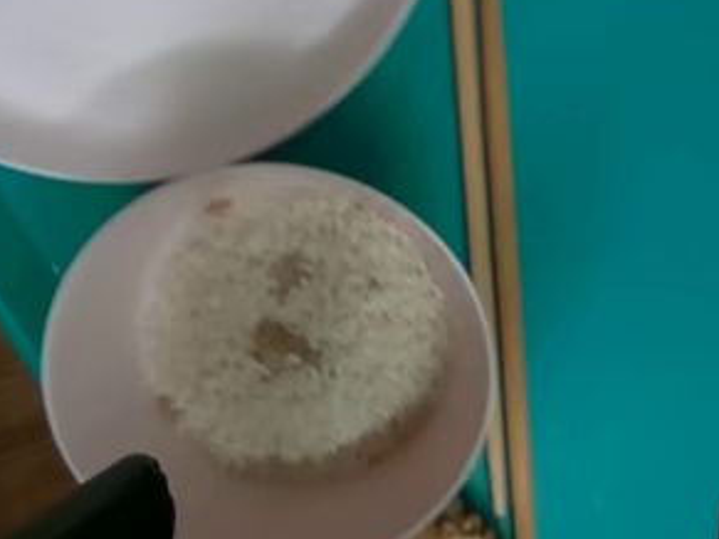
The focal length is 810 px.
(1) is the spot at pixel (255,231) closer than 7.2 inches to the camera
Solution: No
(2) Give me the depth of the spot at pixel (364,290).
Solution: 9.5 inches
(3) Work out how far the spot at pixel (485,63) is from the camera's viewpoint.
Solution: 9.3 inches
(4) i need the depth for the spot at pixel (492,13)
Solution: 9.1 inches
